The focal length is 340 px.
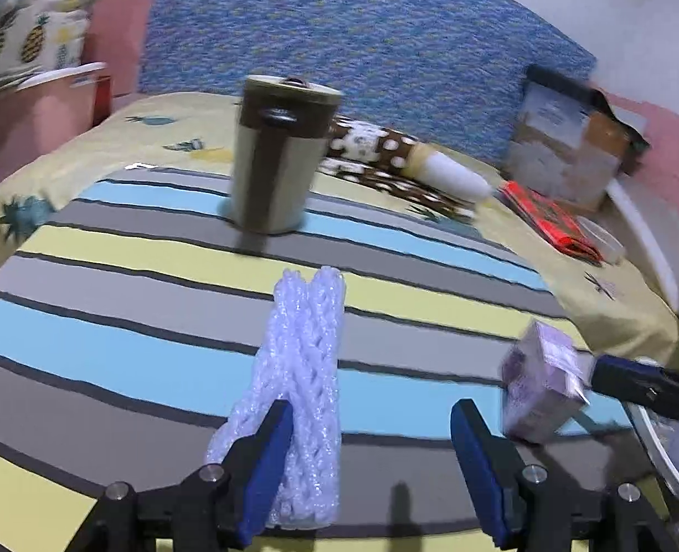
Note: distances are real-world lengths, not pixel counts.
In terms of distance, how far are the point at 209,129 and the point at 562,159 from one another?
3.892 feet

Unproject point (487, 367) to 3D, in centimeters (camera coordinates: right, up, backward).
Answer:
(11.0, -6.7, -23.1)

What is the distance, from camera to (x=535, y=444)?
0.178 m

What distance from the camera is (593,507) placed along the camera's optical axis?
51mm

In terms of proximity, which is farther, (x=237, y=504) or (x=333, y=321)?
(x=333, y=321)

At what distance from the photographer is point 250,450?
0.085 meters

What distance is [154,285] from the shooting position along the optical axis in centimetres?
21.2

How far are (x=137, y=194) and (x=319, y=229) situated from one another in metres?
0.200

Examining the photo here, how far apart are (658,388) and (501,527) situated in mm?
163

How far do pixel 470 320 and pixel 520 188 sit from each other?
2.977 feet

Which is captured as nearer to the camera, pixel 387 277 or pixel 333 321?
pixel 333 321

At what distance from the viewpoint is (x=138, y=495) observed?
0.209 feet

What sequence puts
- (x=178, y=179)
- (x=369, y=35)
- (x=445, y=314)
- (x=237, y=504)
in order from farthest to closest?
(x=369, y=35)
(x=178, y=179)
(x=445, y=314)
(x=237, y=504)

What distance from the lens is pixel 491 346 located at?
253 mm

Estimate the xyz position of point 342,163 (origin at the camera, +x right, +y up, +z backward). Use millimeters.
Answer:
(3, 243, -709)

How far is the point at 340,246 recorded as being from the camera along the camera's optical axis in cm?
31.6

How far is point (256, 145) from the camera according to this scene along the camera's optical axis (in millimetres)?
248

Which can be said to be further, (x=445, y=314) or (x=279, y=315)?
(x=445, y=314)

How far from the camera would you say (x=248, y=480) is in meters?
0.072

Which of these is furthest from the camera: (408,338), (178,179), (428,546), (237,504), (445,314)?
(178,179)

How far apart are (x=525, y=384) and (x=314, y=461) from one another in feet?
0.493

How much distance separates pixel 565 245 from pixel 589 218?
0.642m

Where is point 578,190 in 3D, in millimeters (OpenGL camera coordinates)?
(925, 374, -1081)
